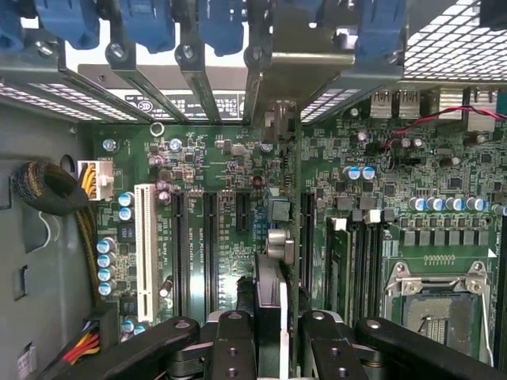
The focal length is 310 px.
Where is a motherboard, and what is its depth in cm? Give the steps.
Location: (398, 219)
Edges: (98, 227), (500, 242)
Span in the image = √((500 - 98)² + (242 - 227)²) = 402 px
Actual span ≈ 27.3 cm
Distance from the camera = focal length × actual span / span in the image = 310 × 27.3 / 402 = 21.1 cm
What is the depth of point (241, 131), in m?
0.200
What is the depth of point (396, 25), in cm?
8.0
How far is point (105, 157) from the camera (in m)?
0.197
